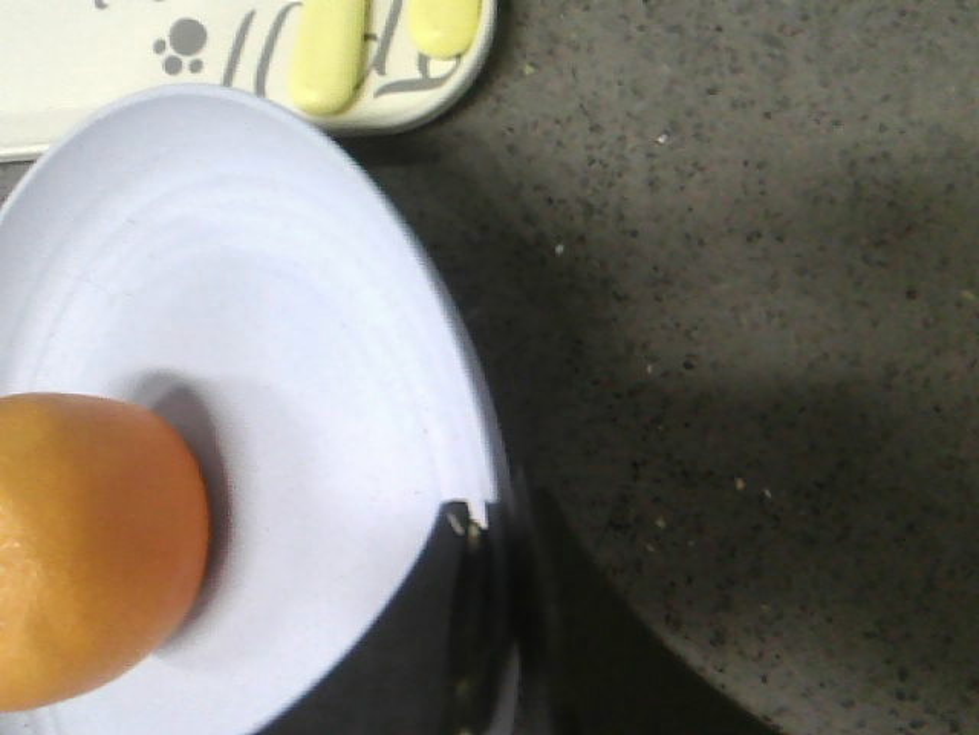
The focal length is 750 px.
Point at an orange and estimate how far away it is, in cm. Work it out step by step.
Pixel: (103, 501)
Edges: (104, 400), (104, 682)
Apparent size = 682 - 400 = 282 px
Real size ≈ 6.2 cm
Distance from the camera = focal length * real size / apparent size = 750 * 6.2 / 282 = 16.5 cm
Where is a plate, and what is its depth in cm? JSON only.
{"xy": [208, 268], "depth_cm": 19.8}
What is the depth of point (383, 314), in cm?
16.1
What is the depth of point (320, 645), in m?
0.16
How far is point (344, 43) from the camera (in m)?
0.23
